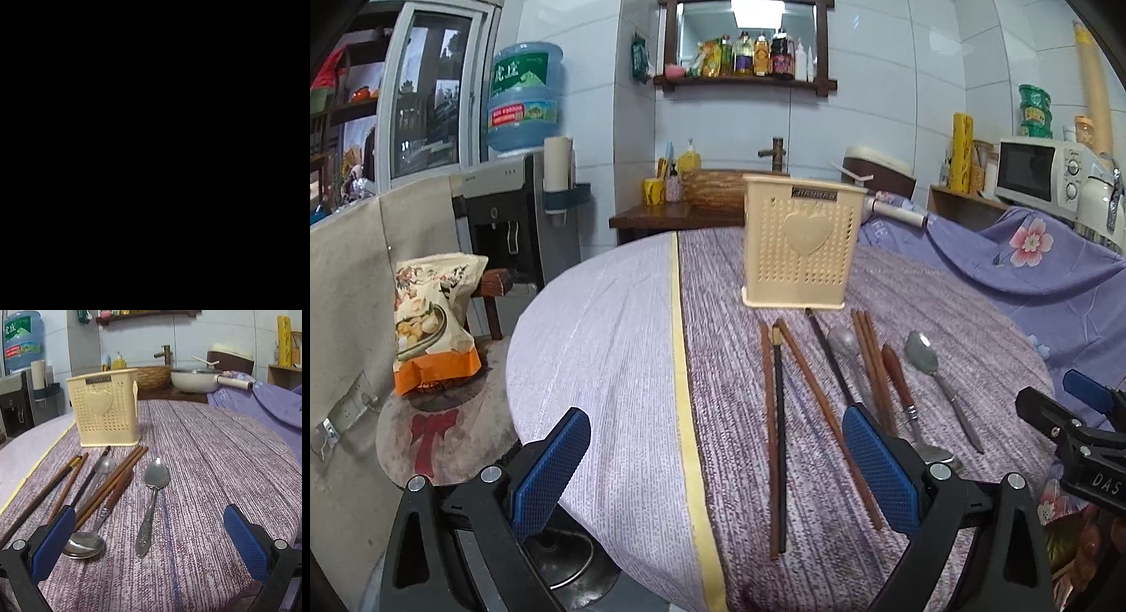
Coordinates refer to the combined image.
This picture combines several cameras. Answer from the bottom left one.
Question: Of the table at (x=223, y=469) and the cream perforated utensil holder at (x=107, y=411), which sits deeper in the scene? Format: JSON
Answer: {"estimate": "cream perforated utensil holder"}

Question: Estimate the camera's range to the spot at pixel (x=248, y=551). Give it in centimetres. Format: JSON
Answer: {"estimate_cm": 7.4}

Question: how far between the wooden-handled spoon at (x=86, y=543) and the spot at pixel (x=248, y=551)
Give it in centimetres. Format: JSON
Answer: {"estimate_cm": 14.1}

Question: Tell me which of the metal spoon at (x=153, y=501) and the spot at pixel (x=141, y=547) is more distant from the lens. Format: JSON
Answer: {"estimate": "metal spoon at (x=153, y=501)"}

Question: Need depth of the small ladle-like spoon at (x=102, y=467) from the camera. Give it in centimetres. Format: JSON
Answer: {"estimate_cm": 29.3}

